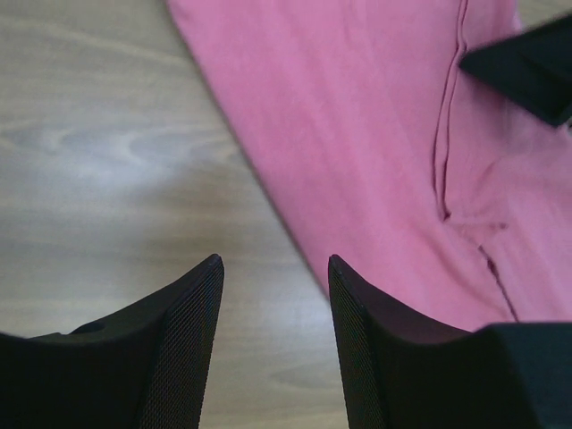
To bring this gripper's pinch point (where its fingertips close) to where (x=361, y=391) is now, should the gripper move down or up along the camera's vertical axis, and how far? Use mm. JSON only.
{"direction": "down", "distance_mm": 21}

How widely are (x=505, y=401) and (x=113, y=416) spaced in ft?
0.203

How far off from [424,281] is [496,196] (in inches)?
3.60

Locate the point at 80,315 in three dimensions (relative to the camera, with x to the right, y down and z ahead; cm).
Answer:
(-12.1, 5.7, 20.2)

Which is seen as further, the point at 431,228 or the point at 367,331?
the point at 431,228

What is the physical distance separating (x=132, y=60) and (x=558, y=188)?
1.095 feet

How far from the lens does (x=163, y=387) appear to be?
0.077 m

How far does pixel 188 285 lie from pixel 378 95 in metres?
0.196

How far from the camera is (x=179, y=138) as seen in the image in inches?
8.22

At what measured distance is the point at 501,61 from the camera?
0.220m

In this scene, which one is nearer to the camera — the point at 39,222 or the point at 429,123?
the point at 39,222

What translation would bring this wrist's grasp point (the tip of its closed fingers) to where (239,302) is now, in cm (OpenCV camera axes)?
(-2.5, 3.6, 7.9)

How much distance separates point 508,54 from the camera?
216 millimetres

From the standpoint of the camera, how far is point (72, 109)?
192 millimetres

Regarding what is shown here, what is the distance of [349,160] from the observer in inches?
9.40

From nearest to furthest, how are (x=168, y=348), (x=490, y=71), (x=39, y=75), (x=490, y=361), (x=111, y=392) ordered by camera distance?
(x=490, y=361) → (x=111, y=392) → (x=168, y=348) → (x=39, y=75) → (x=490, y=71)

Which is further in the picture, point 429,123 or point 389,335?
point 429,123

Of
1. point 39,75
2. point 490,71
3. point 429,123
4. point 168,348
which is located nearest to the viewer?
point 168,348

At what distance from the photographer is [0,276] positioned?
0.189m

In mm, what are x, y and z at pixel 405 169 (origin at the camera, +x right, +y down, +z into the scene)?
(83, -35, 249)

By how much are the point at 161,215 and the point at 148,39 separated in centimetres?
10.2

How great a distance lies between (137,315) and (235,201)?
0.142 m

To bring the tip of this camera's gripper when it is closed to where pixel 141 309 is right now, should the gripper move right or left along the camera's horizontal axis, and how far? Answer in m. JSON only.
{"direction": "left", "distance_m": 0.031}

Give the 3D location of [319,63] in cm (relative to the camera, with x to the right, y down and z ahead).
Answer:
(2.0, -10.2, 22.9)

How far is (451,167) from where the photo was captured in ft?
0.853

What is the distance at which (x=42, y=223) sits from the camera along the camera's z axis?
7.57 inches

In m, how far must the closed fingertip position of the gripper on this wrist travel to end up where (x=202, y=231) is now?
0.084
